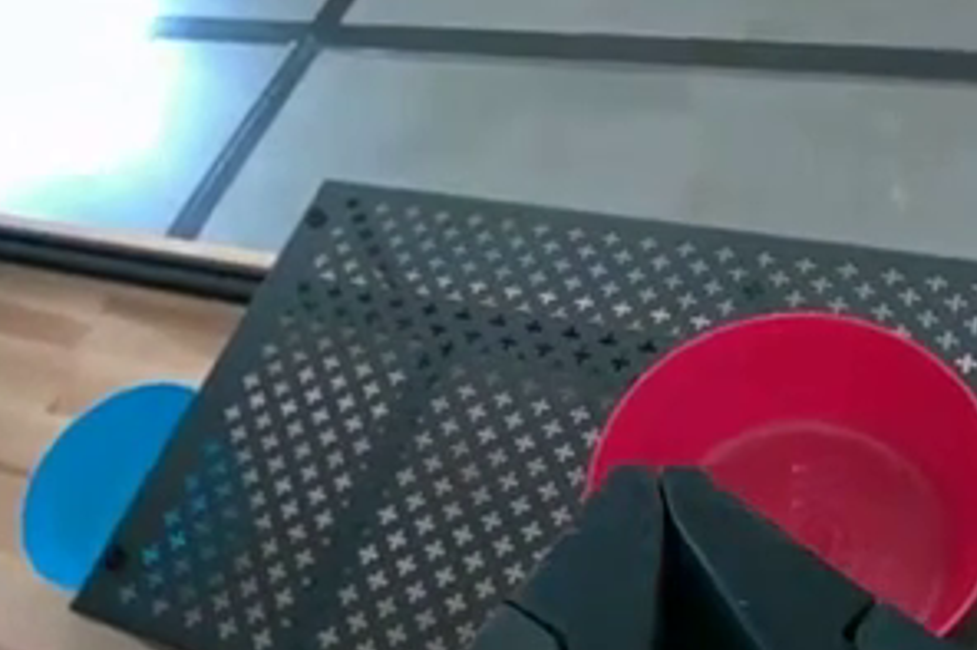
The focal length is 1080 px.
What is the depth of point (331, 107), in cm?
209.8
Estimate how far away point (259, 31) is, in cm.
231.7
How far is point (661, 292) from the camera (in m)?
0.413
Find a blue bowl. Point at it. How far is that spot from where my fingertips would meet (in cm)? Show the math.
Where the fingertips would meet: pixel (680, 528), depth ~ 10.9 cm
Blue bowl: pixel (94, 466), depth ~ 58.5 cm
Ahead = object depth - fingertip depth = 58.5 - 10.9 = 47.6 cm
Right of the fingertips ~ -27.4 cm
Down from the fingertips ~ 4.8 cm
Distance = sqrt(ahead**2 + right**2 + down**2) = sqrt(47.6**2 + (-27.4)**2 + 4.8**2) = 55.1 cm
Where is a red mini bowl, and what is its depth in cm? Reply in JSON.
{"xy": [797, 400], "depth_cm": 34.0}
